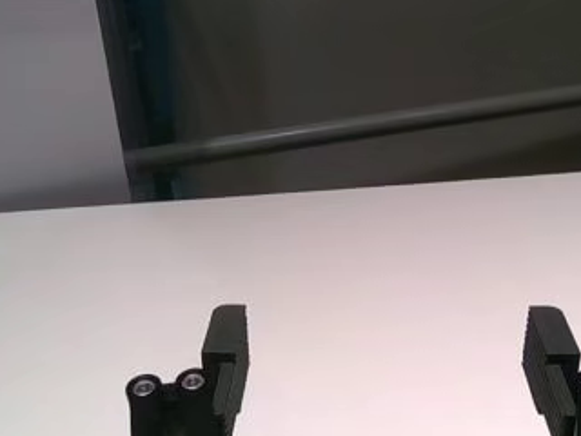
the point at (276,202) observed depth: 19.7 inches
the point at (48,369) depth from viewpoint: 14.2 inches
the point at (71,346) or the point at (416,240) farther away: The point at (416,240)
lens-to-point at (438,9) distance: 34.4 inches
